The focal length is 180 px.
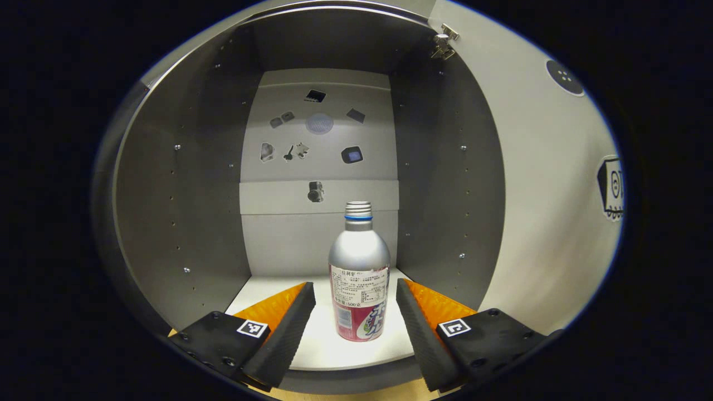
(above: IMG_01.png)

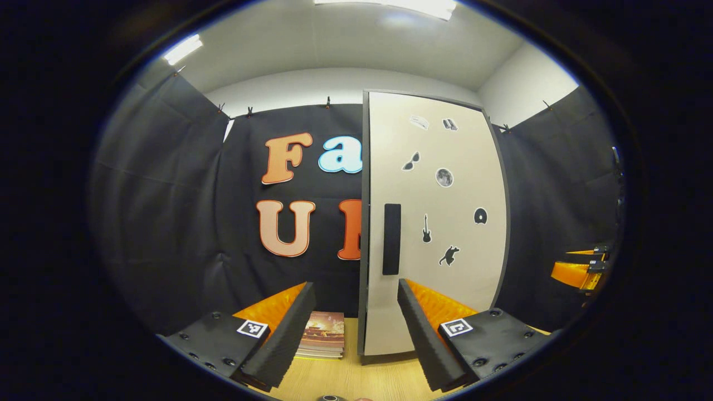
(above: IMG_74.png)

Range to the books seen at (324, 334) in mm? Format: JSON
{"result_mm": 432}
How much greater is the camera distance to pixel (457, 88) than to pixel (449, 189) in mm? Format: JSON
{"result_mm": 1137}
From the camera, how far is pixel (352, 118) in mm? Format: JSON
{"result_mm": 973}
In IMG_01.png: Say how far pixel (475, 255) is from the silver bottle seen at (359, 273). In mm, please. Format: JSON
{"result_mm": 151}
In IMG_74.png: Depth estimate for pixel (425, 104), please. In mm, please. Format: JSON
{"result_mm": 431}
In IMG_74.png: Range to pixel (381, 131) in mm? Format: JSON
{"result_mm": 412}
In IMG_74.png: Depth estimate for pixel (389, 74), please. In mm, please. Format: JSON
{"result_mm": 1515}
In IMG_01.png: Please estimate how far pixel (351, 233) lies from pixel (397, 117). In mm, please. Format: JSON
{"result_mm": 358}
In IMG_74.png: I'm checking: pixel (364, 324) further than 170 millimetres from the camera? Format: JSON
{"result": true}
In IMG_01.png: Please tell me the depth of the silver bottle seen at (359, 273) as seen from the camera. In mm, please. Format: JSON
{"result_mm": 155}
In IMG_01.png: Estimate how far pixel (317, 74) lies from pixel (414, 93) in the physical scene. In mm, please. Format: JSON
{"result_mm": 274}
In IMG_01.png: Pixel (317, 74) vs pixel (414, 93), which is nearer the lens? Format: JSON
{"result": "pixel (414, 93)"}
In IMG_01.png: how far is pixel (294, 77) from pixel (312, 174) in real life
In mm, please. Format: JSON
{"result_mm": 321}
